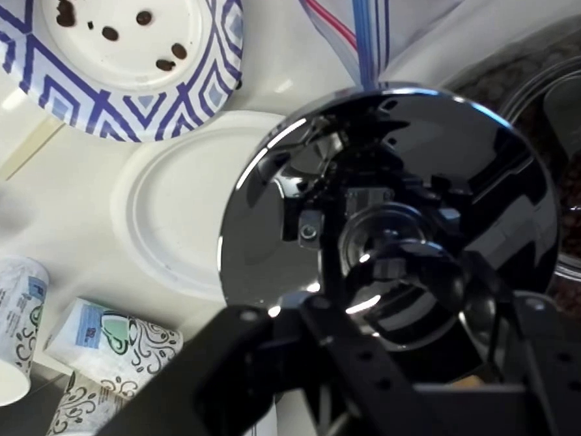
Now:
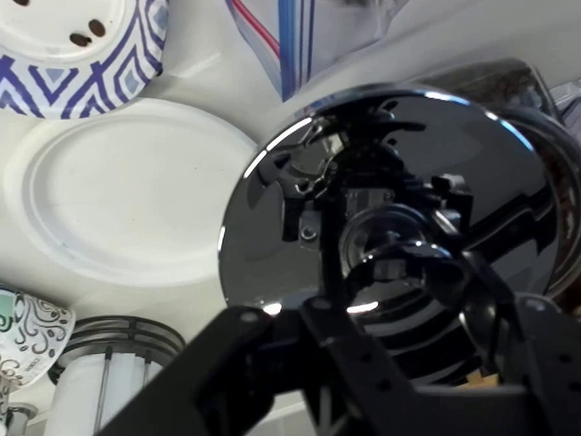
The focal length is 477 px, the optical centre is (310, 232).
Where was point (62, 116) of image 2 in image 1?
[156, 138]
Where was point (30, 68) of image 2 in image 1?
[125, 98]
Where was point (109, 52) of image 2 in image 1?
[192, 71]
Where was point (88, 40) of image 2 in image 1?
[172, 64]
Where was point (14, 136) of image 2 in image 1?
[116, 165]
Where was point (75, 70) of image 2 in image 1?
[163, 94]
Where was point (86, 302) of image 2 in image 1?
[191, 322]
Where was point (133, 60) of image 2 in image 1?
[215, 74]
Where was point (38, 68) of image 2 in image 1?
[131, 97]
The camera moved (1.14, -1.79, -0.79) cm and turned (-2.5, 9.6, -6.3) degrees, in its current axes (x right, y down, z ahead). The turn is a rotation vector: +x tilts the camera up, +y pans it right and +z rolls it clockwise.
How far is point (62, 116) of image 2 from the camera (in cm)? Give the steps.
Match in image 1: (156, 138)
Lens distortion: small
With the camera's turn undone = (156, 138) rotated by (2.5, -9.6, 6.3) degrees = (73, 86)
Disparity in y = 86 − 116 = -30 px
Pixels from centre = 86 − 232 = -146 px
Depth = (focal length × move down − pixels from centre × move ahead) / disparity = (477 × (-1.79) − (-146) × (-0.79)) / (-30) = (-853.83 − 115.34) / (-30) = -969.17 / (-30) = 32.3 cm
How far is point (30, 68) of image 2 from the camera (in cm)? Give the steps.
Match in image 1: (125, 98)
Lens distortion: small
With the camera's turn undone = (125, 98) rotated by (2.5, -9.6, 6.3) degrees = (41, 37)
Disparity in y = 37 − 68 = -31 px
Pixels from centre = 37 − 232 = -195 px
Depth = (focal length × move down − pixels from centre × move ahead) / disparity = (477 × (-1.79) − (-195) × (-0.79)) / (-31) = (-853.83 − 154.05) / (-31) = -1007.88 / (-31) = 32.5 cm
